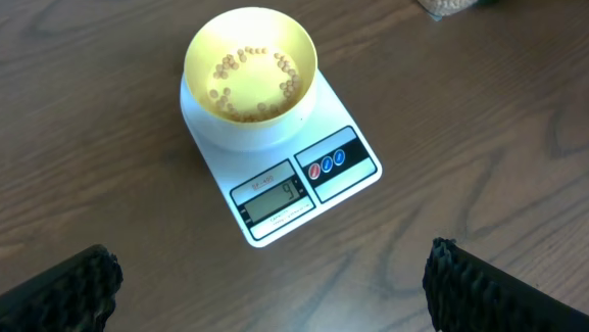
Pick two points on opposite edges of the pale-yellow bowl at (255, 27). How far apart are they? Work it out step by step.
Actual span ≈ 11.3 cm
Edge pixels: (207, 22), (292, 108)
Span in the image = √((292 - 207)² + (108 - 22)²) = 121 px
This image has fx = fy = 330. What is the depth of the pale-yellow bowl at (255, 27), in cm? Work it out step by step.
Distance = focal length × actual span / span in the image = 330 × 11.3 / 121 = 30.8 cm
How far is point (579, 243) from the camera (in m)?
0.317
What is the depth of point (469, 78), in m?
0.376
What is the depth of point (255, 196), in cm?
32.3
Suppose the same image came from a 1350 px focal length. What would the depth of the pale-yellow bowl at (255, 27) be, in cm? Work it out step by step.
Distance = focal length × actual span / span in the image = 1350 × 11.3 / 121 = 126.1 cm
